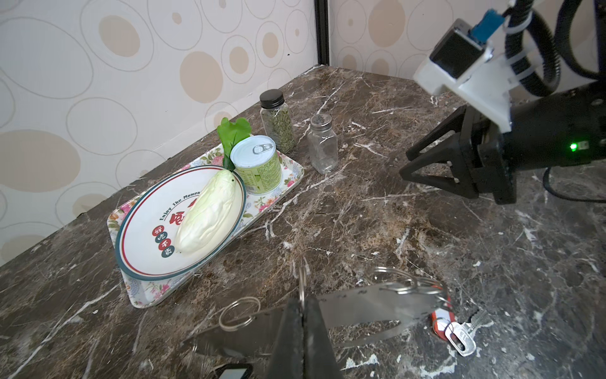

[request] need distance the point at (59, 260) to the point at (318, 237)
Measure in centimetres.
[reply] 42.2
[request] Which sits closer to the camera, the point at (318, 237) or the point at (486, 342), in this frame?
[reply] point at (486, 342)
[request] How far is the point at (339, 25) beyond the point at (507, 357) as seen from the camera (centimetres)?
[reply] 47.3
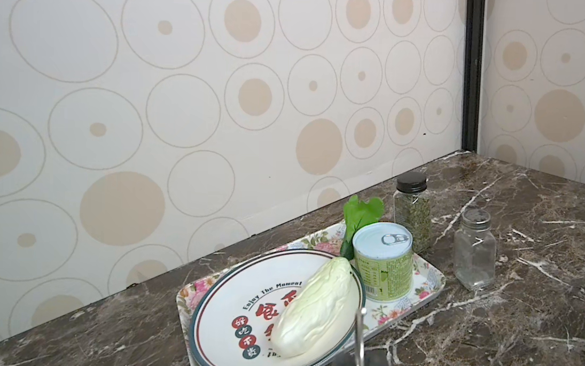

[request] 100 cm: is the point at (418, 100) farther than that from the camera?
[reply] No
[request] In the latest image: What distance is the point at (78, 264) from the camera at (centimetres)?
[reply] 57.0
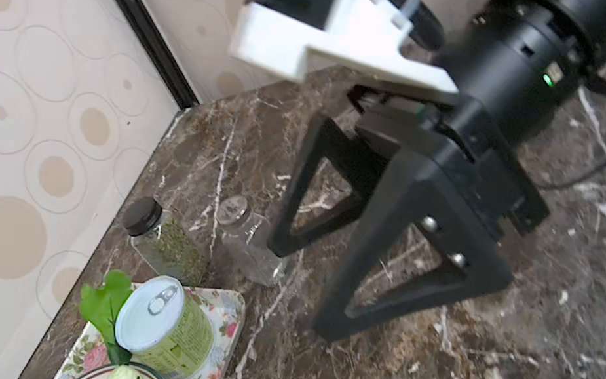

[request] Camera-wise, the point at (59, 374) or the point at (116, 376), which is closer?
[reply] point at (116, 376)
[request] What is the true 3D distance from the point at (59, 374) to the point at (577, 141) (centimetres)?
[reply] 55.9
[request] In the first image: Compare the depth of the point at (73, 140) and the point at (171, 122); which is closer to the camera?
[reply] point at (73, 140)
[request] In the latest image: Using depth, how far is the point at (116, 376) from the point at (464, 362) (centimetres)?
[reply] 28.4
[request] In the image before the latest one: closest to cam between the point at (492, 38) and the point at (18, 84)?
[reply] point at (18, 84)
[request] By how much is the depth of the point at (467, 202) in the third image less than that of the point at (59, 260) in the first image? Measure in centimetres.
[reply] 17.0
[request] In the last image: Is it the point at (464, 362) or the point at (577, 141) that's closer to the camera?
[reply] point at (464, 362)
